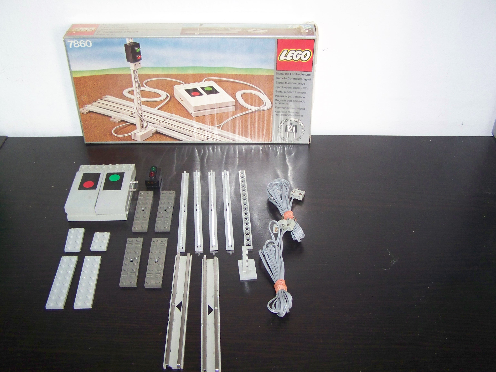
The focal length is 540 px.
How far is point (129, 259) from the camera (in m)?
0.545
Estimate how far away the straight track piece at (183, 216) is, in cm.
60.6
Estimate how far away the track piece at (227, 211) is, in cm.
61.0
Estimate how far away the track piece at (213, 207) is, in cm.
60.8
